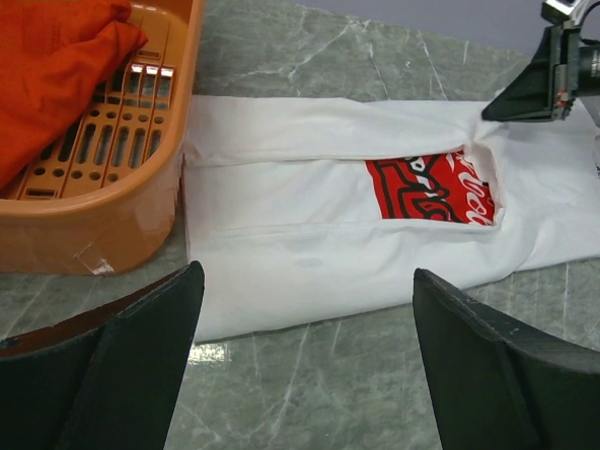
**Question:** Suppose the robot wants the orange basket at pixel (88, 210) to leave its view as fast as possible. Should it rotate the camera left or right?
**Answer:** Right

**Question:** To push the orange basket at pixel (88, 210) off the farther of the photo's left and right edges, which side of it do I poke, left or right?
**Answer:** Left

